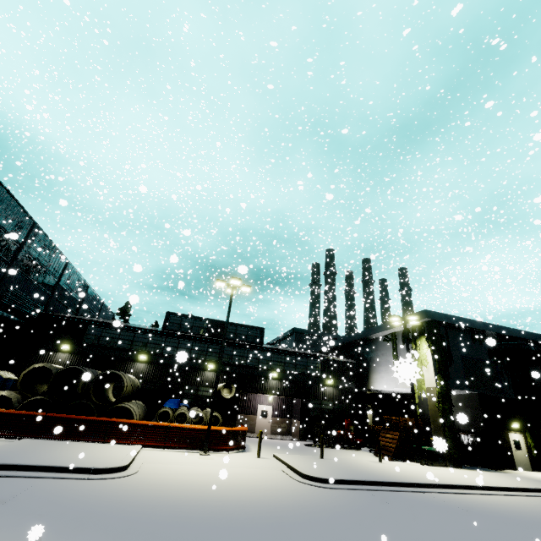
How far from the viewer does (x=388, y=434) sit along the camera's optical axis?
20250 millimetres

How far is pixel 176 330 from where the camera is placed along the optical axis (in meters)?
28.4

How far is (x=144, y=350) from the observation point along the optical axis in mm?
24094

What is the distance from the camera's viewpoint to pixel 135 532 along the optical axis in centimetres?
618

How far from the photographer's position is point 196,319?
29312 mm

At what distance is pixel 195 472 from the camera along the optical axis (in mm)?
11422

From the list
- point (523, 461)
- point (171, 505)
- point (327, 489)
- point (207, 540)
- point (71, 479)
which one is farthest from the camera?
point (523, 461)

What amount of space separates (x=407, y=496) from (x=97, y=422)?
593 inches

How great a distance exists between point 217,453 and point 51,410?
41.2 ft

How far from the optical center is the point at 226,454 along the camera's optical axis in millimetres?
15266

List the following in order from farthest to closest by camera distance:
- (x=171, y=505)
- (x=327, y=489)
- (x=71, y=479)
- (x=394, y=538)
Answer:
(x=327, y=489) > (x=71, y=479) > (x=171, y=505) > (x=394, y=538)

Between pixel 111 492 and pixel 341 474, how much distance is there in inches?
384

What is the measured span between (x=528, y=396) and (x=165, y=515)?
29.1 metres

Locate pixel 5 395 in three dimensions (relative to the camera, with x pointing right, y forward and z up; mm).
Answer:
(-15124, 15438, -7116)

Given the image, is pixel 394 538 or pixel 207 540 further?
pixel 394 538

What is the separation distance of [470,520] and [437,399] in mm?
11472

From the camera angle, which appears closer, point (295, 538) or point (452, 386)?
point (295, 538)

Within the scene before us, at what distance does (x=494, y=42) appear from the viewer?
7.24 meters

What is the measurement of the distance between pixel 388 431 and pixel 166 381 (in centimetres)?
1842

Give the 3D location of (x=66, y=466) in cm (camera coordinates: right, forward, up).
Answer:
(-716, 948, -686)

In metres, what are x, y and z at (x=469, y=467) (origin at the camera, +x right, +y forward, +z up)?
(13.76, 18.70, -13.65)

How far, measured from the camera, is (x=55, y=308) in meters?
30.7

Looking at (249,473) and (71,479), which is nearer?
(71,479)
